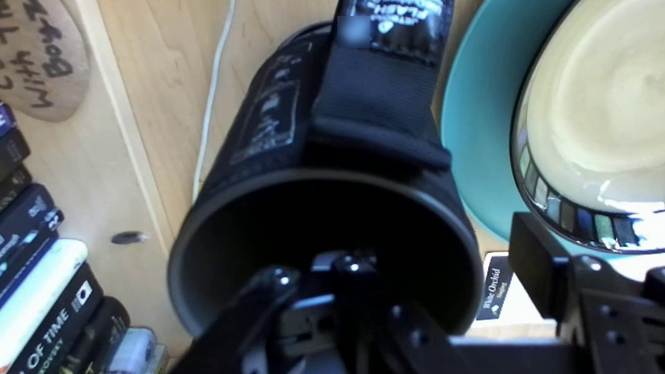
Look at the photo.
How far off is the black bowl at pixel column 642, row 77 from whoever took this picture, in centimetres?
About 27.1 cm from the camera.
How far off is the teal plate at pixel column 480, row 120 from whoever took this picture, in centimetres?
About 29.7 cm from the camera.
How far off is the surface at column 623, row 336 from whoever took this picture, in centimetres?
About 8.5 cm from the camera.
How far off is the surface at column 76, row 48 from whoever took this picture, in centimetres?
About 26.2 cm from the camera.
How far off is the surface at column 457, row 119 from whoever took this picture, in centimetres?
About 29.7 cm from the camera.
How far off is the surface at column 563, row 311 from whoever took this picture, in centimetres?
About 11.5 cm from the camera.
